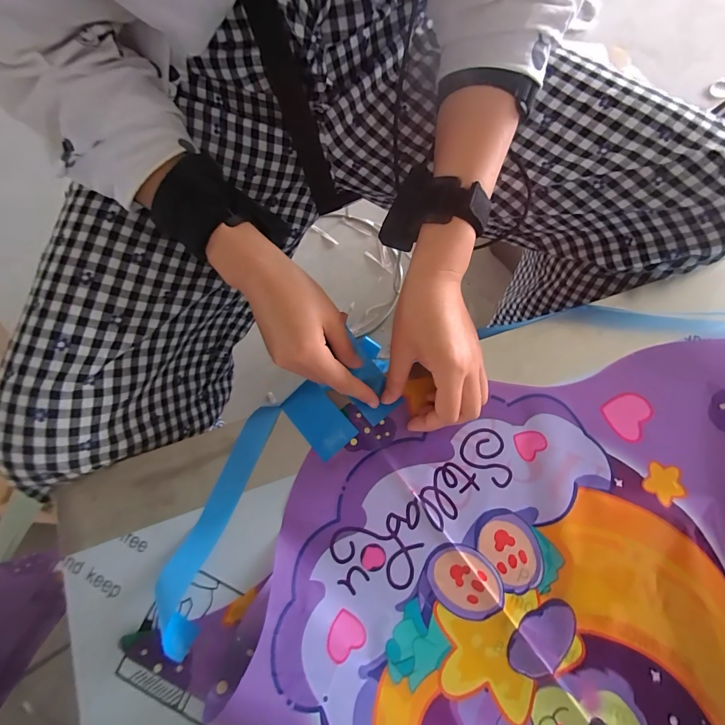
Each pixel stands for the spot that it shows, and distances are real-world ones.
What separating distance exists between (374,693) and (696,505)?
0.314m

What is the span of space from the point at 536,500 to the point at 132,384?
37.9 cm

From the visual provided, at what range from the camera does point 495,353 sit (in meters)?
0.348

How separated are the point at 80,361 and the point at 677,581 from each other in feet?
1.719

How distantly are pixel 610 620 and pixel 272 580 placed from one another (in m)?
0.281

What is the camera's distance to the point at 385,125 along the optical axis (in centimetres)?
34.7

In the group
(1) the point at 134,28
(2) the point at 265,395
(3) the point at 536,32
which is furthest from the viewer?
(2) the point at 265,395

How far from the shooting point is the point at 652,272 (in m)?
0.374

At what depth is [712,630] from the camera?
0.935ft

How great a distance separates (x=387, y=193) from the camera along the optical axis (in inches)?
14.50

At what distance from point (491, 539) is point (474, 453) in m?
0.073

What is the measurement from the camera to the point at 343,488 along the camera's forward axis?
0.317 metres

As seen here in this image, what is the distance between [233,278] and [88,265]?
11.8 centimetres

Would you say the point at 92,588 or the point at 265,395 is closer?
the point at 92,588

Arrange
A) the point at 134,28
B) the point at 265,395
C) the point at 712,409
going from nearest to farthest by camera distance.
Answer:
1. the point at 134,28
2. the point at 712,409
3. the point at 265,395

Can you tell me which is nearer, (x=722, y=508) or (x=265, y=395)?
(x=722, y=508)

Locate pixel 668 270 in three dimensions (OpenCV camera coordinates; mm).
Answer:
(316, -95, 366)

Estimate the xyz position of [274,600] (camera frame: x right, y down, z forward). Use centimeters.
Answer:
(-6.9, 18.6, 27.7)

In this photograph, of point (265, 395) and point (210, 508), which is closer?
point (210, 508)

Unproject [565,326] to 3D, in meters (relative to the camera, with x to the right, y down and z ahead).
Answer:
(0.205, -0.036, 0.356)

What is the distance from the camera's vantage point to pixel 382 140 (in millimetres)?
352

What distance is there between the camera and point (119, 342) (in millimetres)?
300

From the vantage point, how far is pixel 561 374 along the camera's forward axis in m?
0.341
